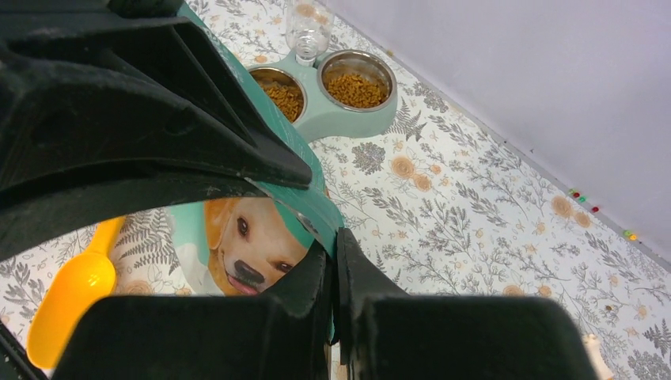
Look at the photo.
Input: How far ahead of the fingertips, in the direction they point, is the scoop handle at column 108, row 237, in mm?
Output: 145 millimeters or so.
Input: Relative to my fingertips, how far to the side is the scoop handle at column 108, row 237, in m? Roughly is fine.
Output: 0.28 meters to the left, more or less.
